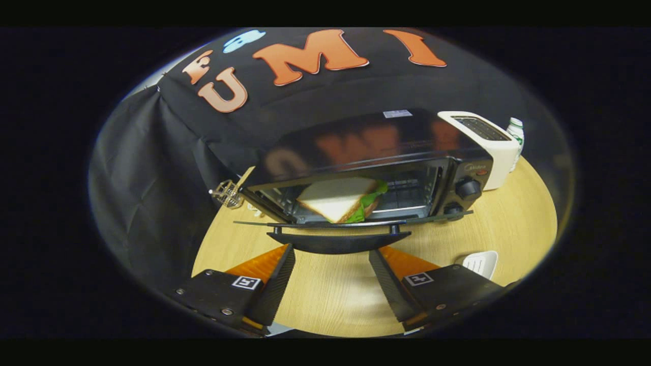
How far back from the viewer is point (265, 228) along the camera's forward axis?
17.77 inches

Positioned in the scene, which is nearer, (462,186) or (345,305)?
(462,186)

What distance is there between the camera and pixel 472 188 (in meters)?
0.141

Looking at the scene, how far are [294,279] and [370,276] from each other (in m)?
0.158

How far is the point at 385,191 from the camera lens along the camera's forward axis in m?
0.298

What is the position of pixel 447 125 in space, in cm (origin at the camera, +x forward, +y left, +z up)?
(18.8, -17.8, 11.1)

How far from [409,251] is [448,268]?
199 mm

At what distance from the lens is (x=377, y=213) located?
0.976 ft

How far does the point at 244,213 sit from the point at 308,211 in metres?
0.328

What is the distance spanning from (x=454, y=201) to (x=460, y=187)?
3.7 cm

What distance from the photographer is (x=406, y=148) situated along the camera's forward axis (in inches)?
7.02

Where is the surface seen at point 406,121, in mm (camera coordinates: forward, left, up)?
(236, -128, 131)

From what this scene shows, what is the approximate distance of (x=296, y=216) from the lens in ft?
1.199

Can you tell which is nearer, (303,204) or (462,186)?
(462,186)

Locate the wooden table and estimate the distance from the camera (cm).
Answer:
[325, 300], 24.1 cm

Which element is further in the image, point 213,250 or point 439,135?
point 213,250

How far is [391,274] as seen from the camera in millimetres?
89

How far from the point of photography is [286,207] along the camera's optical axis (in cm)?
34.9
